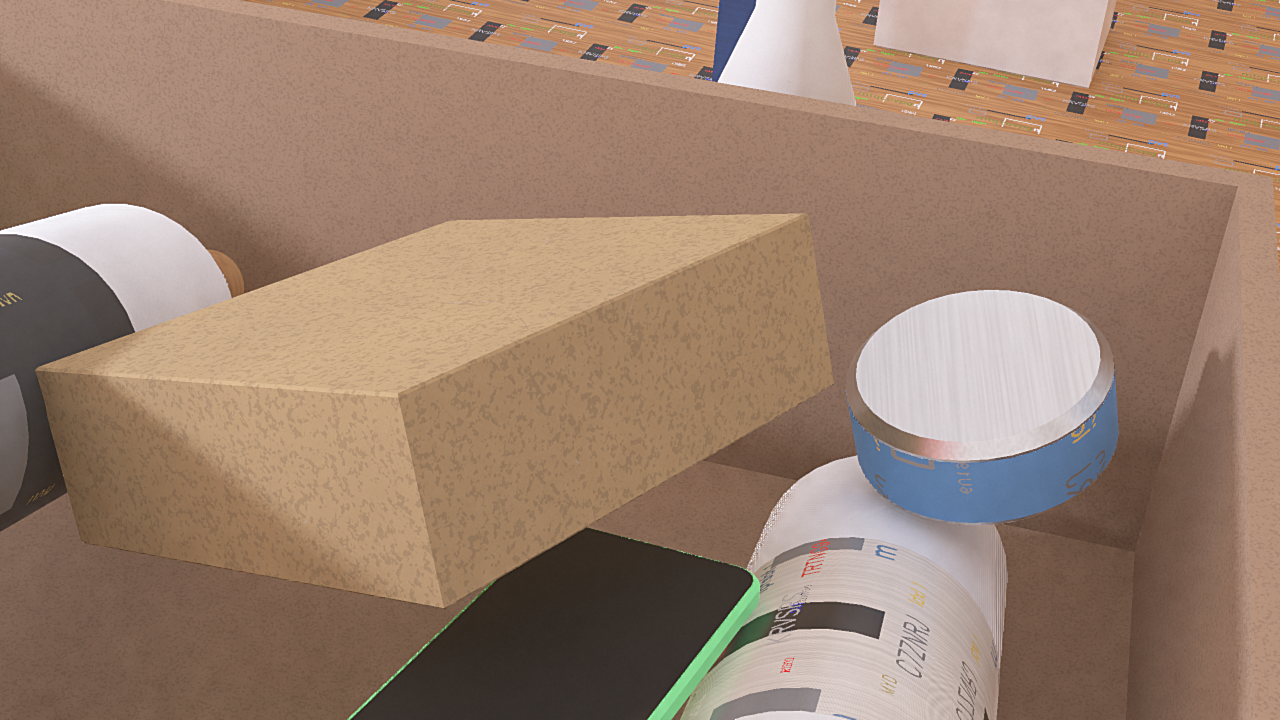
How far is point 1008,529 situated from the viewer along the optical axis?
72.8cm

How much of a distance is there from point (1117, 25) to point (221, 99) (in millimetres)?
2854

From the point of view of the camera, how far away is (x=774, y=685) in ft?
1.495

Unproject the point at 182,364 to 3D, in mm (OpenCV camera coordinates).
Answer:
(-125, 1, 486)

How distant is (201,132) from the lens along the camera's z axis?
28.80 inches

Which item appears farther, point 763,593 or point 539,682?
point 763,593

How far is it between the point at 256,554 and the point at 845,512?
0.193m

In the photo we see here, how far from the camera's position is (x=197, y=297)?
2.058 feet

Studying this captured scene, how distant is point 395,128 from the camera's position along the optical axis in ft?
2.317

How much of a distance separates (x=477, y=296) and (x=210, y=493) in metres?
0.092

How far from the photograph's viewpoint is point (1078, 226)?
2.140ft

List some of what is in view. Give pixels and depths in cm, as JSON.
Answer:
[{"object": "box", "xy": [440, 398], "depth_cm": 42.6}, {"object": "can", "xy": [983, 407], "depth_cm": 55.1}]

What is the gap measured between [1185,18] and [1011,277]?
290.9 cm

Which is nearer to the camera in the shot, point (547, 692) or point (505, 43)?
point (547, 692)

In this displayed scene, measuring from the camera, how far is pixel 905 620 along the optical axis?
49.8 centimetres

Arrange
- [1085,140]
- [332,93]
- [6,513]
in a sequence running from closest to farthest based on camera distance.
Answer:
[6,513]
[332,93]
[1085,140]

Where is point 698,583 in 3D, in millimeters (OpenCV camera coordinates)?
(17, 65, 516)

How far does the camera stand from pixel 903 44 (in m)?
3.143
